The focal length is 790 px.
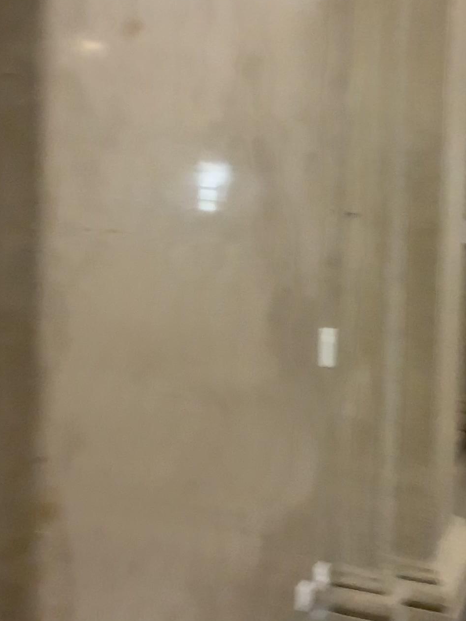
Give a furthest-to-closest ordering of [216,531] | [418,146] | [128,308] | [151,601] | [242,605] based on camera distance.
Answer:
[418,146] > [242,605] > [216,531] > [151,601] > [128,308]

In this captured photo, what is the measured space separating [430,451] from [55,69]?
2.31 meters

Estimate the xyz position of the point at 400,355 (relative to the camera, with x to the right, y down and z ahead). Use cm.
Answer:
(67, 18, 311)

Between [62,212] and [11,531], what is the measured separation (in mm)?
596

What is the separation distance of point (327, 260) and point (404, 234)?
0.44m

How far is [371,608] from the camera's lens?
10.0 feet

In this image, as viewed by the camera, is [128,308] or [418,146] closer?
[128,308]

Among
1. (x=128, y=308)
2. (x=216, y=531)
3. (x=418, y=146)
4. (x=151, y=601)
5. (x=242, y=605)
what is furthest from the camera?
(x=418, y=146)

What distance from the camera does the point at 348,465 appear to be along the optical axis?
3.06m

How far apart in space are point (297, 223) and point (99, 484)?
48.0 inches

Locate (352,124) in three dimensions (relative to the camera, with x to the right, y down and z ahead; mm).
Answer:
(457, -711, 2959)

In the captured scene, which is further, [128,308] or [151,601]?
[151,601]

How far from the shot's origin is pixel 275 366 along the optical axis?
2.45m

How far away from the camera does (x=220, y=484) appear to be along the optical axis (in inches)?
84.6

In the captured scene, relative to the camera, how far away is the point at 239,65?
2094 mm

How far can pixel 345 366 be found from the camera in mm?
3014

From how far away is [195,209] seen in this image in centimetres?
192

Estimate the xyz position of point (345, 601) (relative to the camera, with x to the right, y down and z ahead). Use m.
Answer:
(0.43, 1.12, 3.06)

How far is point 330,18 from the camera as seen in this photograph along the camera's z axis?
274 centimetres

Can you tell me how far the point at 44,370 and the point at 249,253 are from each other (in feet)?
2.95

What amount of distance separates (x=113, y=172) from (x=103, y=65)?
0.21 meters

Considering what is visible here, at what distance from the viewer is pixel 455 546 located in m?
3.26
